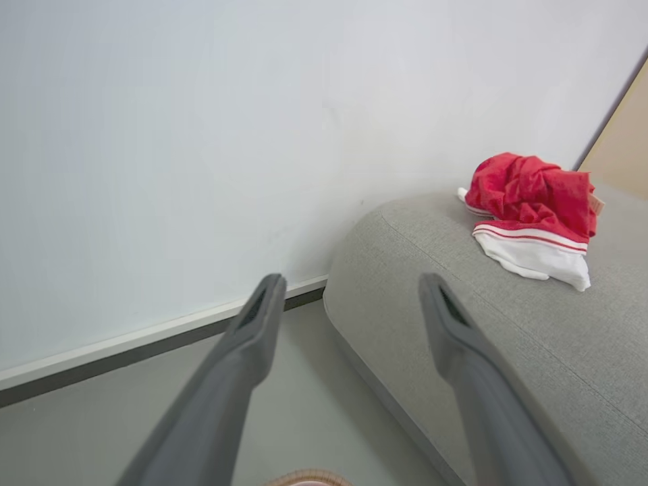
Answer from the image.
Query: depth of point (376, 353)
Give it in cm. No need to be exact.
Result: roughly 50 centimetres
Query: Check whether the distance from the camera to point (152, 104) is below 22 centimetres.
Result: no
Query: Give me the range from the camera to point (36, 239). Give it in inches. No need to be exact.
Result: roughly 15 inches
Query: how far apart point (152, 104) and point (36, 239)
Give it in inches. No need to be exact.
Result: roughly 8 inches
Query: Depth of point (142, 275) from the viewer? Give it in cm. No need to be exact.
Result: roughly 49 centimetres
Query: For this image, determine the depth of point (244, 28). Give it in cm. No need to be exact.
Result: roughly 39 centimetres
